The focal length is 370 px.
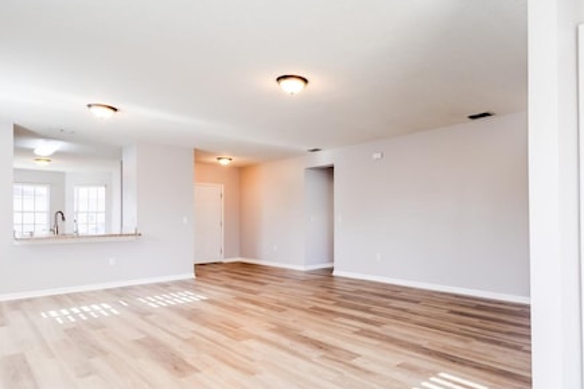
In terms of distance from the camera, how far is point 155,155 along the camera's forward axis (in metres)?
7.26

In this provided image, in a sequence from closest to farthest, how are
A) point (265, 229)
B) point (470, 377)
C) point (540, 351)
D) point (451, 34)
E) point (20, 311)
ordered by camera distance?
point (540, 351) < point (470, 377) < point (451, 34) < point (20, 311) < point (265, 229)

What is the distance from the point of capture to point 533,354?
1.47 m

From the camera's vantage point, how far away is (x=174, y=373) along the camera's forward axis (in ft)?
9.12

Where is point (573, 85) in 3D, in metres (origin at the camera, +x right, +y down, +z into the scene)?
(1.37, -0.53, 1.66)

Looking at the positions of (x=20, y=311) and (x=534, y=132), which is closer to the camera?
(x=534, y=132)

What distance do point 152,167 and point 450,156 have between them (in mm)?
5237

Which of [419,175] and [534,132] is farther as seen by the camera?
[419,175]

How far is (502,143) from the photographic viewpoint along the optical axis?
4.83 meters

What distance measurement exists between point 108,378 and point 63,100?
11.3 ft

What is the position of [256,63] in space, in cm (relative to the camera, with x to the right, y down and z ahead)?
(-29, -118, 356)

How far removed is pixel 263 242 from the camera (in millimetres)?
9321

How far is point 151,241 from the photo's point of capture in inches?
281

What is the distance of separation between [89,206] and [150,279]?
5.23m

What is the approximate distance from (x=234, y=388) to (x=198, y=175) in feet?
24.5

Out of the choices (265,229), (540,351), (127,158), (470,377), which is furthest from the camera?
(265,229)

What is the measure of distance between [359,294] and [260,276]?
2585 mm

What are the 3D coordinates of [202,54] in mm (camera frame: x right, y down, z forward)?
(-737, -1188, 3435)

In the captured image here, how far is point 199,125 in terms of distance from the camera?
5.85 meters

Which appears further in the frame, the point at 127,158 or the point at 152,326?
the point at 127,158

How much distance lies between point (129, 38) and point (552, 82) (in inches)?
118

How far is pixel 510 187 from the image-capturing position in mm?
4675

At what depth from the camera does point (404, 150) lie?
6.15 m
